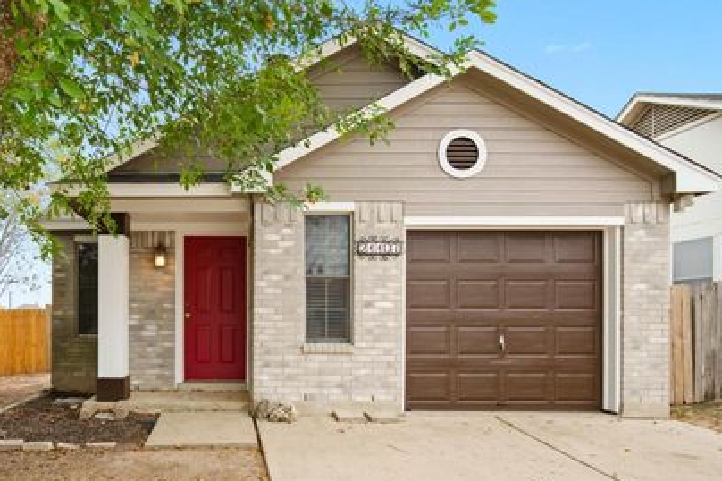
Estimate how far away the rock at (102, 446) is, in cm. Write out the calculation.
Edge pixels: (84, 446), (117, 445)
Actual span: about 35.2 cm
Span in the image = sqrt((117 - 84)^2 + (446 - 445)^2) = 33 px
Focal length: about 660 px
Depth = focal length * actual span / span in the image = 660 * 35.2 / 33 = 704.0 cm
